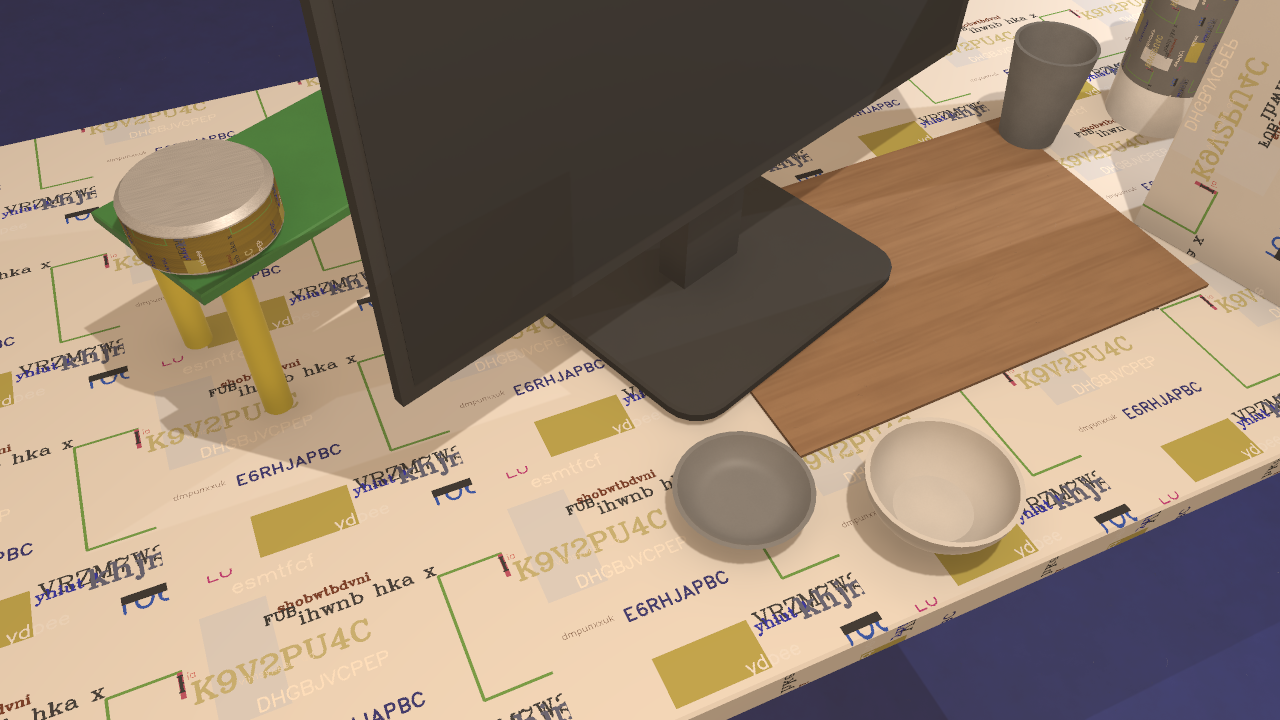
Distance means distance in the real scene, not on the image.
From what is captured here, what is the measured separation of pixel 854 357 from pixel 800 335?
0.04 meters

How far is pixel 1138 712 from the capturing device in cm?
128.1

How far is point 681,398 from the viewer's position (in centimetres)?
67.4

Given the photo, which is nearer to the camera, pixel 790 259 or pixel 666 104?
pixel 666 104

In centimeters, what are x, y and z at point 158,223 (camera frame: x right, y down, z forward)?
(-25.5, -7.2, 56.0)

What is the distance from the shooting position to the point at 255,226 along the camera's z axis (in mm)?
580

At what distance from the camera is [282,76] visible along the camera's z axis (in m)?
2.16

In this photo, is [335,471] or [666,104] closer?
[666,104]

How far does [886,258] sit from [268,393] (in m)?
0.43

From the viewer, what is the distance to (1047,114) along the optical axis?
0.84 m

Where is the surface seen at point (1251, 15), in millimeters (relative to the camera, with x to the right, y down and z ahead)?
(391, -220, 677)

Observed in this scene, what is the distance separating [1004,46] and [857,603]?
62.0 centimetres

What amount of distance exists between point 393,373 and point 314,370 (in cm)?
17.2

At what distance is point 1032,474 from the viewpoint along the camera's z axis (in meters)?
0.66

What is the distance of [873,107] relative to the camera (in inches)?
36.03

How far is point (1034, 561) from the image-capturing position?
0.61m

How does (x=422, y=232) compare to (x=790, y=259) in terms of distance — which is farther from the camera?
(x=790, y=259)
